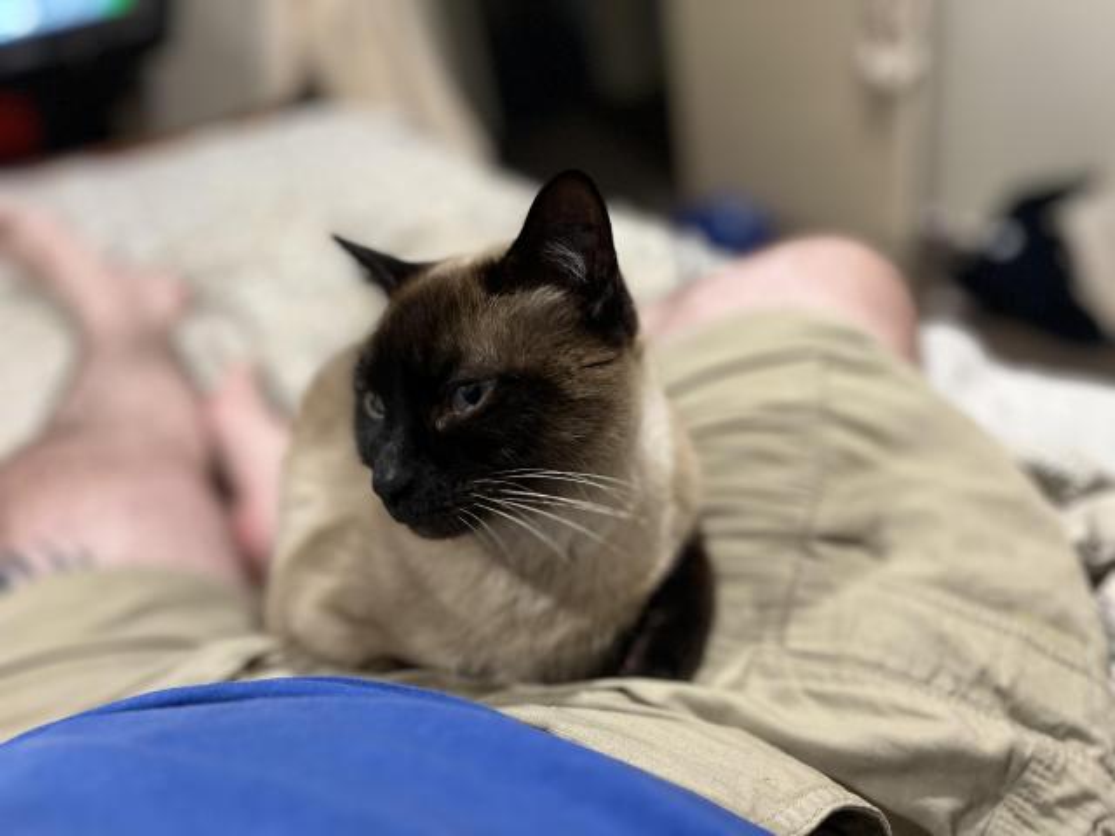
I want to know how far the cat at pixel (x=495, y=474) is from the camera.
around 54.3 centimeters
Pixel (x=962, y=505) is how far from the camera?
around 60.9 centimeters
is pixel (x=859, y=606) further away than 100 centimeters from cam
no
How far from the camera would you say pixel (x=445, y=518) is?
around 54.1 centimeters
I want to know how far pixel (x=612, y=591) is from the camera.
around 58.4 centimeters
